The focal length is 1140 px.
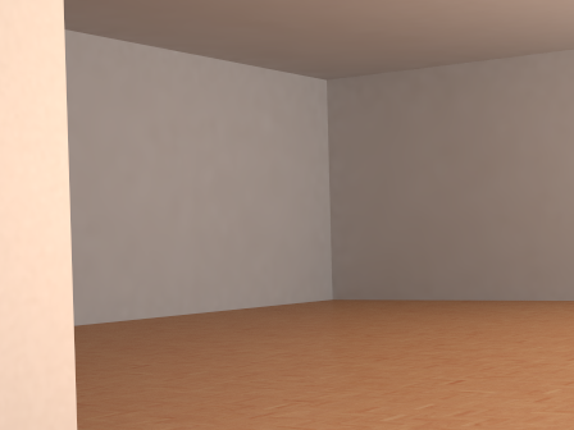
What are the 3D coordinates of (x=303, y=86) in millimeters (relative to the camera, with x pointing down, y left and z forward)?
(-2261, -284, 20153)

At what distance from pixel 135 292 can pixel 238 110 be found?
3848 millimetres

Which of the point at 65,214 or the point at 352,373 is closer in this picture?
the point at 65,214

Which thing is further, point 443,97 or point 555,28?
point 443,97

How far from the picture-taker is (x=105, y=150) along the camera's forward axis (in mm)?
16009

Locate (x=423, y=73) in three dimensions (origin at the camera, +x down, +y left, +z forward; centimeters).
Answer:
(-243, -235, 1966)

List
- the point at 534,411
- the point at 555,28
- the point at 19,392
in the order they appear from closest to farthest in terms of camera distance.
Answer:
the point at 19,392 < the point at 534,411 < the point at 555,28

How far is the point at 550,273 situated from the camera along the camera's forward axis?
60.0 ft

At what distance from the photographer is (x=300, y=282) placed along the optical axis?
19.9 meters

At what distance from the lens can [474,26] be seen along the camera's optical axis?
16.0 metres

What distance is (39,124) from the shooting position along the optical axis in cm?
474

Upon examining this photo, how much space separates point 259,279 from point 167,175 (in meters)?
2.79

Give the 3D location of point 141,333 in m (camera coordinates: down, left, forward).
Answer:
(1.43, 1.75, 13.63)

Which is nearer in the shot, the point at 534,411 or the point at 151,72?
the point at 534,411

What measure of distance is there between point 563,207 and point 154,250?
6571mm

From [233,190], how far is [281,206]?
1.34m

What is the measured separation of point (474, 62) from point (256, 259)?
16.1ft

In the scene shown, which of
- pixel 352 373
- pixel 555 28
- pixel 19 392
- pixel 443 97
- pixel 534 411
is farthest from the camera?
pixel 443 97

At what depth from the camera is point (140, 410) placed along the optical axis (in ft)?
23.2

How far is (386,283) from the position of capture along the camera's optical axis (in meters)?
20.0

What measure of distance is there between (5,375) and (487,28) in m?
12.7

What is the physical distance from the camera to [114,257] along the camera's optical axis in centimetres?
1607

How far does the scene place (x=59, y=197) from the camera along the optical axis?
482 centimetres
